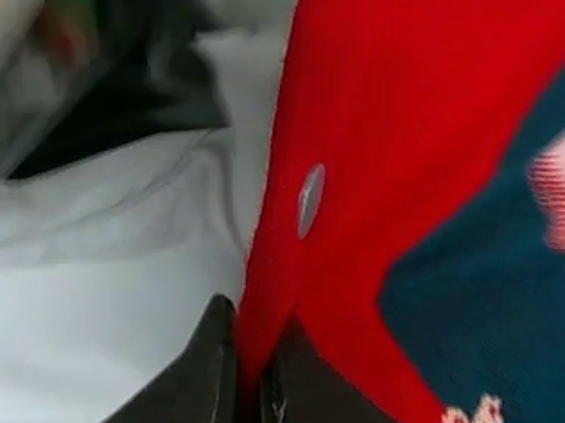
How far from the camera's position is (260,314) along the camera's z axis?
0.12 m

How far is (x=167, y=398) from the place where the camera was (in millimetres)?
89

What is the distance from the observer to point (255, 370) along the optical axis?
0.335ft

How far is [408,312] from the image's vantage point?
9.99 inches

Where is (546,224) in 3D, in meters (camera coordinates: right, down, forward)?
(0.099, 0.005, 0.272)

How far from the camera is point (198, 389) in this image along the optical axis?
3.63 inches

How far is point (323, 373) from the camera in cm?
9.9

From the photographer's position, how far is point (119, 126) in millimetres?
187

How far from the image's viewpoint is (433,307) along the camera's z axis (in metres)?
0.26

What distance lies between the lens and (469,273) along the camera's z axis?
26.2 centimetres
